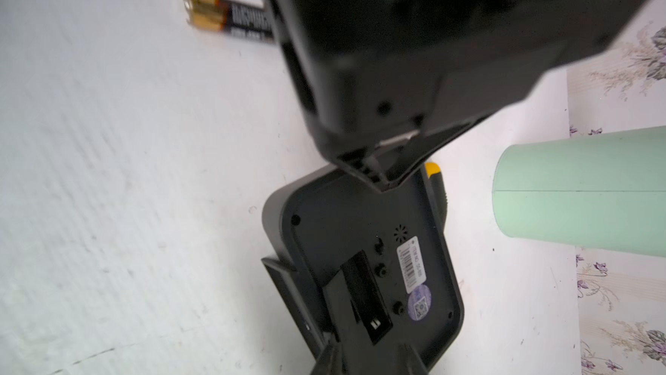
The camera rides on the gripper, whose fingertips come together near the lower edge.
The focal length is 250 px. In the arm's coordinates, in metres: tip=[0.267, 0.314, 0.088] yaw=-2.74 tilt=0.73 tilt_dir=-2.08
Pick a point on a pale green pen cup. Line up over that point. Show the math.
Pale green pen cup: pixel (627, 191)
Where the gripper would land: (320, 317)
Error right in the picture ≈ 0.230 m
Error up in the picture ≈ 0.064 m
Picture right, in the arm's axes = (cos(yaw), sin(yaw)) = (cos(-2.74), sin(-2.74)) = (-0.920, -0.391)
Picture up, in the arm's axes = (-sin(yaw), cos(yaw)) = (0.391, -0.920)
Move = error right × picture right + error up × picture up = 0.230 × (-0.920, -0.391) + 0.064 × (0.391, -0.920) = (-0.187, -0.149) m
Target = tip + move = (0.267, 0.314) + (-0.187, -0.149) = (0.080, 0.165) m
Distance to move = √((-0.187)² + (-0.149)²) = 0.239 m
Lined up before the move (within 0.02 m)? 0.239 ≥ 0.02, so no
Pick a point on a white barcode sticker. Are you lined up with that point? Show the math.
White barcode sticker: pixel (408, 251)
Where the gripper would land: (320, 317)
Error right in the picture ≈ 0.064 m
Error up in the picture ≈ 0.025 m
Picture right, in the arm's axes = (cos(yaw), sin(yaw)) = (cos(-2.74), sin(-2.74)) = (-0.920, -0.391)
Picture up, in the arm's axes = (-sin(yaw), cos(yaw)) = (0.391, -0.920)
Move = error right × picture right + error up × picture up = 0.064 × (-0.920, -0.391) + 0.025 × (0.391, -0.920) = (-0.049, -0.048) m
Target = tip + move = (0.267, 0.314) + (-0.049, -0.048) = (0.218, 0.266) m
Distance to move = √((-0.049)² + (-0.048)²) = 0.069 m
Lined up (within 0.02 m)? 0.069 ≥ 0.02, so no
